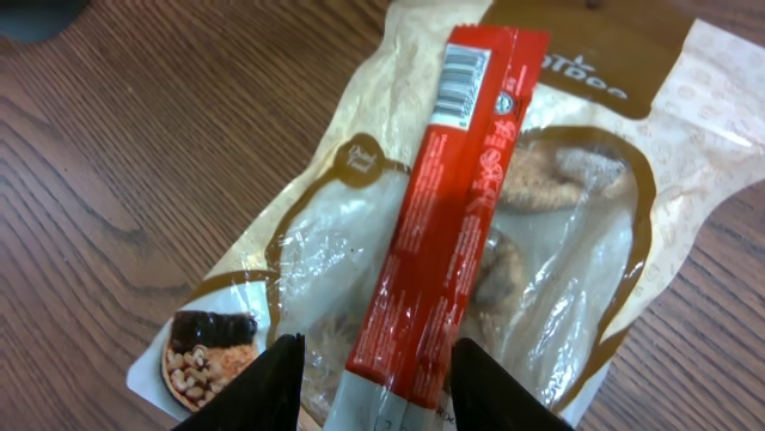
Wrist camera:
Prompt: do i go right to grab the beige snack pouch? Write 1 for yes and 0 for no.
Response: 1

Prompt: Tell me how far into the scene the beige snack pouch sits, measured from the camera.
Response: 12.3 cm

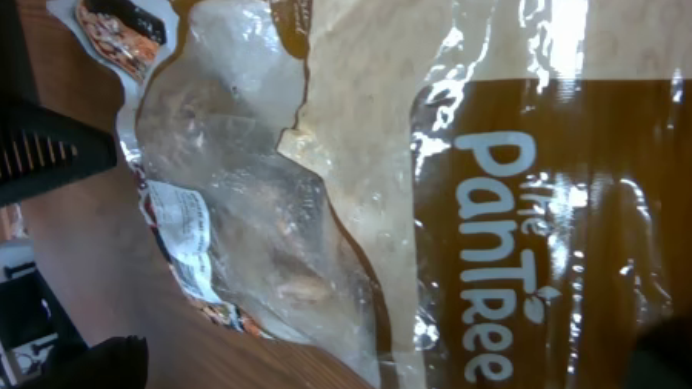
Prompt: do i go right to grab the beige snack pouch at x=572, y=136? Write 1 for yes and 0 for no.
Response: 1

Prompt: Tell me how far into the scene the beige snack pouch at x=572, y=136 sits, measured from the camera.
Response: 8.6 cm

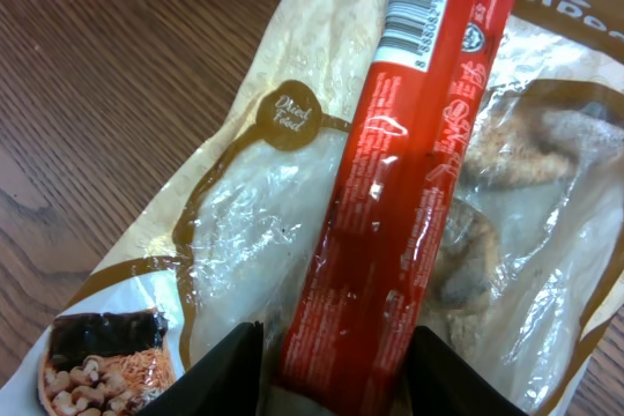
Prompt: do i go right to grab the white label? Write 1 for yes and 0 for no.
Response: 1

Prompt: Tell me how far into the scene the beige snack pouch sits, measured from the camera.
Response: 9.8 cm

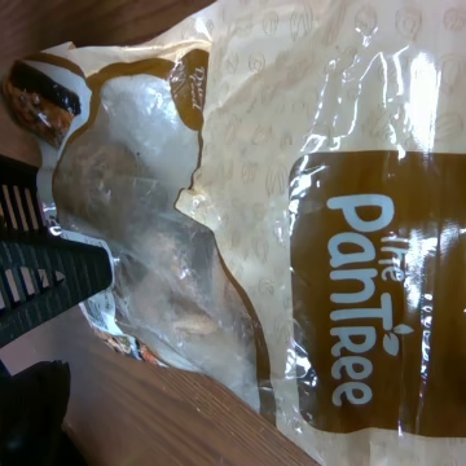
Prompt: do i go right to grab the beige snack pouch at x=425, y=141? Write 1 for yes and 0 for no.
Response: 1

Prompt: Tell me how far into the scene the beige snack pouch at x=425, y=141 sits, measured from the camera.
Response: 8.3 cm

